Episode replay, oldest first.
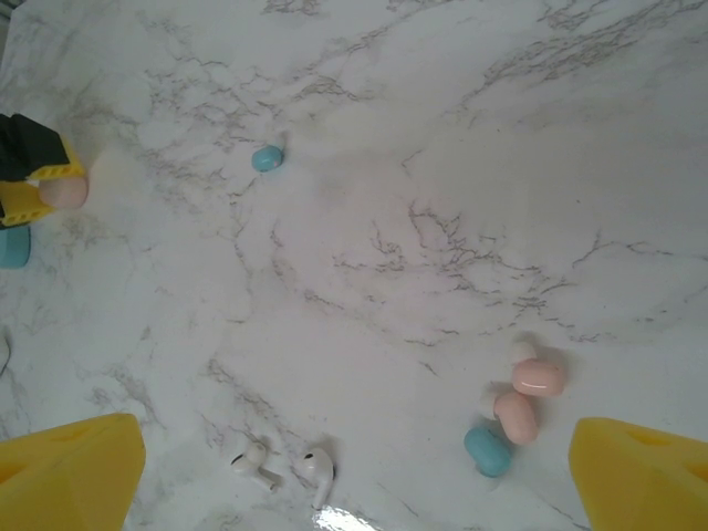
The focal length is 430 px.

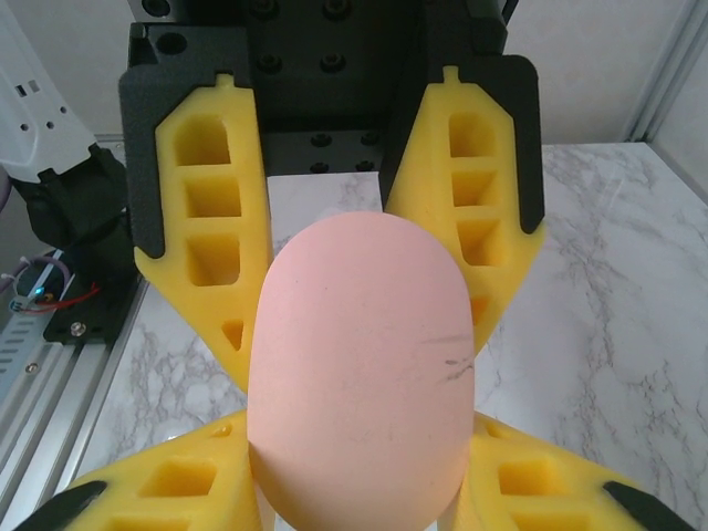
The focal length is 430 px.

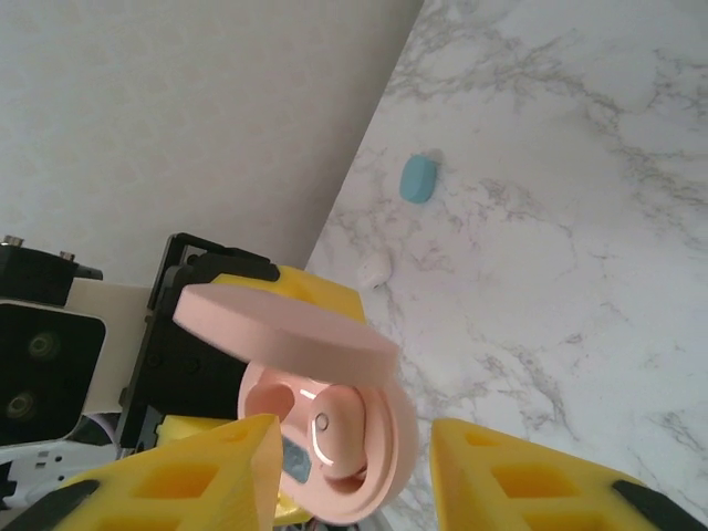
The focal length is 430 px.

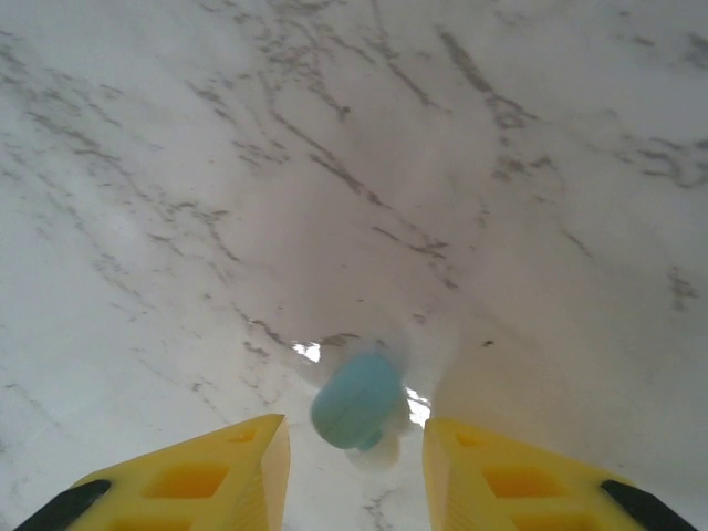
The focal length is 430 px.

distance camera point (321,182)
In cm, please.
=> Relative to the camera, point (321,182) sits at a depth of 8.6 centimetres.
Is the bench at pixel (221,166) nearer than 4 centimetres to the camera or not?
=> No
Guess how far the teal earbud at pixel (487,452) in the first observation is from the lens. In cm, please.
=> The teal earbud at pixel (487,452) in the first observation has a depth from the camera of 18.8 centimetres.
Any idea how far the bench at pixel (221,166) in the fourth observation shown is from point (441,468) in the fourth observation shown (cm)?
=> Point (441,468) in the fourth observation shown lies at a distance from the bench at pixel (221,166) in the fourth observation shown of about 7.4 centimetres.
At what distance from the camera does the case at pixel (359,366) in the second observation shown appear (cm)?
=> The case at pixel (359,366) in the second observation shown has a depth from the camera of 7.6 centimetres.
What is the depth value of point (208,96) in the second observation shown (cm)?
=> The depth at point (208,96) in the second observation shown is 9.2 centimetres.
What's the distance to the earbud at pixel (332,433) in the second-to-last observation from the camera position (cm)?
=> The depth of the earbud at pixel (332,433) in the second-to-last observation is 10.4 centimetres.
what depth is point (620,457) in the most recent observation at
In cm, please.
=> Point (620,457) in the most recent observation appears at a camera distance of 8.3 centimetres.
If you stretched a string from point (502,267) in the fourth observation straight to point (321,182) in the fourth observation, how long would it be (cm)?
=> Straight-line distance, point (502,267) in the fourth observation to point (321,182) in the fourth observation: 3.8 centimetres.
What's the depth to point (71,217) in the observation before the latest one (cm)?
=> Point (71,217) in the observation before the latest one has a depth from the camera of 60.1 centimetres.
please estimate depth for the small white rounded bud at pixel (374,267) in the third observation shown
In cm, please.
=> From the lens, the small white rounded bud at pixel (374,267) in the third observation shown is about 56.7 centimetres away.
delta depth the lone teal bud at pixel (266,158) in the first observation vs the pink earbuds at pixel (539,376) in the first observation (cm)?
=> From the viewpoint, the lone teal bud at pixel (266,158) in the first observation is farther than the pink earbuds at pixel (539,376) in the first observation by approximately 11.0 centimetres.
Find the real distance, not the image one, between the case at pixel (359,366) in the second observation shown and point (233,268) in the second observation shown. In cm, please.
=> The distance of the case at pixel (359,366) in the second observation shown from point (233,268) in the second observation shown is about 4.0 centimetres.
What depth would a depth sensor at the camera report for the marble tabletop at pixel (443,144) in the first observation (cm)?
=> Judging by eye, the marble tabletop at pixel (443,144) in the first observation is 23.6 centimetres from the camera.
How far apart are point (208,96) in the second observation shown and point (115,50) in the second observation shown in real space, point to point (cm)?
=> The 3D distance between point (208,96) in the second observation shown and point (115,50) in the second observation shown comes to 67.0 centimetres.
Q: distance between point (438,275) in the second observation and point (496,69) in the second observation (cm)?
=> As the crow flies, point (438,275) in the second observation to point (496,69) in the second observation is 5.4 centimetres.
